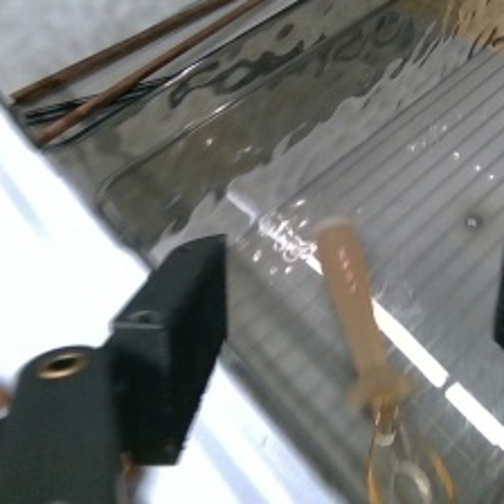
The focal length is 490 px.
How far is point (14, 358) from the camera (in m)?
0.216
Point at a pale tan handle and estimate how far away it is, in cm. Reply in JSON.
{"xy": [383, 385], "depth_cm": 19.6}
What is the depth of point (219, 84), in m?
0.205
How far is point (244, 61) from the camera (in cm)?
20.7
